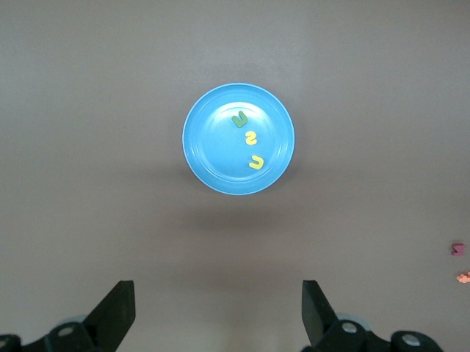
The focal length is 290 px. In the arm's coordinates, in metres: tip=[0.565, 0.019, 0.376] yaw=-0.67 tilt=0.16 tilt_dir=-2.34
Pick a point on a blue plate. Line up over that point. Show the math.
Blue plate: pixel (212, 157)
Going straight down, the gripper lands at: (234, 162)
Gap right in the image ≈ -0.041 m
Gap up in the image ≈ 0.011 m
Image right, in the arm's axes = (cos(yaw), sin(yaw)) = (cos(-0.67), sin(-0.67)) = (0.784, -0.621)
Image up, in the arm's axes = (-sin(yaw), cos(yaw)) = (0.621, 0.784)
Move = gap right × image right + gap up × image up = -0.041 × (0.784, -0.621) + 0.011 × (0.621, 0.784) = (-0.025, 0.034) m
New position = tip + move = (0.565, 0.019) + (-0.025, 0.034) = (0.540, 0.053) m
Length of the move = √((-0.025)² + 0.034²) = 0.042 m
Lined up before moving (within 0.02 m)? 0.042 ≥ 0.02, so no
